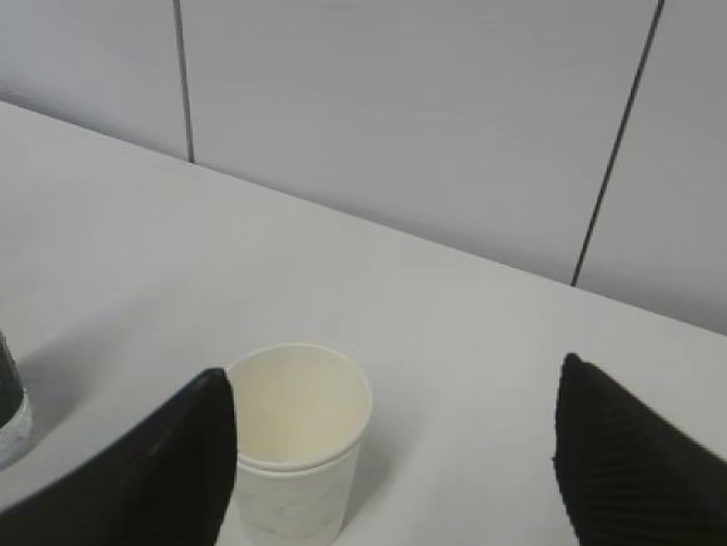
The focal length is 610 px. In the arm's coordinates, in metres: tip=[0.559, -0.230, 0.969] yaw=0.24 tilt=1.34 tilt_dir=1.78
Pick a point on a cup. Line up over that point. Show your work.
Cup: pixel (299, 445)
Where the gripper would land: below the image
Gap right in the image ~ -0.022 m
Gap up in the image ~ 0.120 m
Image right, in the arm's axes = (cos(yaw), sin(yaw)) = (cos(0.24), sin(0.24)) = (0.971, 0.238)
Image up, in the arm's axes = (-sin(yaw), cos(yaw)) = (-0.238, 0.971)
Move = gap right * image right + gap up * image up = -0.022 * (0.971, 0.238) + 0.120 * (-0.238, 0.971) = (-0.050, 0.111) m
Target = tip + move = (0.559, -0.230) + (-0.050, 0.111) = (0.509, -0.119) m
Length of the move = sqrt((-0.050)**2 + 0.111**2) = 0.122 m
Already lined up (within 0.02 m)? 0.122 >= 0.02, so no
